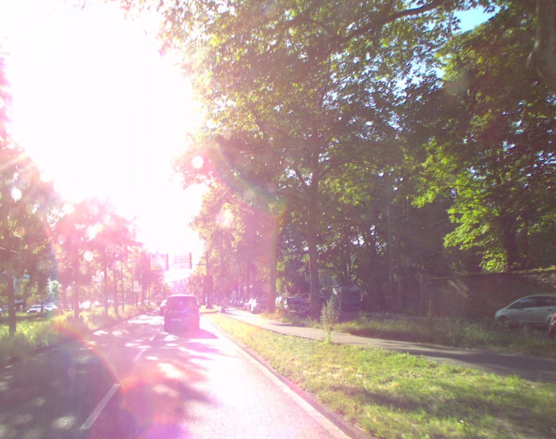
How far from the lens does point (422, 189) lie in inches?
1216

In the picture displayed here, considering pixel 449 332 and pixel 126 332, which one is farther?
pixel 126 332

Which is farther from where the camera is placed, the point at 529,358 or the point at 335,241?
the point at 335,241

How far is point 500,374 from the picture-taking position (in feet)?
26.2

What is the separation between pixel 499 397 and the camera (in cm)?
618

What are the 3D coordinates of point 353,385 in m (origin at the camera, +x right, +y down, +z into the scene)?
(1.09, 2.47, 7.09)

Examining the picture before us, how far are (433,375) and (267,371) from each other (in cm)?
312

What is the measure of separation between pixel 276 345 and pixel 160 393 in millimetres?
5864

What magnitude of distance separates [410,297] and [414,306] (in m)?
2.25

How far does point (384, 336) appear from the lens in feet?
48.0

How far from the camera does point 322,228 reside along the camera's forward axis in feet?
192

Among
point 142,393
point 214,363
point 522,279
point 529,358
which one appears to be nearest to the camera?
point 142,393

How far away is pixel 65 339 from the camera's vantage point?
14.9 m

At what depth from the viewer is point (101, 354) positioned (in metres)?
12.0

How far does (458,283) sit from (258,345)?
22.0 meters

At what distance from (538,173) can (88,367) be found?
2057cm

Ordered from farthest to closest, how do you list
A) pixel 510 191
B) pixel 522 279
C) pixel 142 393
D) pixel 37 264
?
1. pixel 37 264
2. pixel 522 279
3. pixel 510 191
4. pixel 142 393

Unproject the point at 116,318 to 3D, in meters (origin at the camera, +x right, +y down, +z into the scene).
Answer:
(-11.36, 6.72, 30.60)

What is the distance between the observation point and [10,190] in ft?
44.3

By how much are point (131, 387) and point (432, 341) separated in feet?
27.1

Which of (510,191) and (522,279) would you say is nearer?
(510,191)

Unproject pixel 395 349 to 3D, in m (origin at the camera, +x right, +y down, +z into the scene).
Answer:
(2.56, 2.94, 11.03)

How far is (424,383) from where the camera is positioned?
7.09 metres
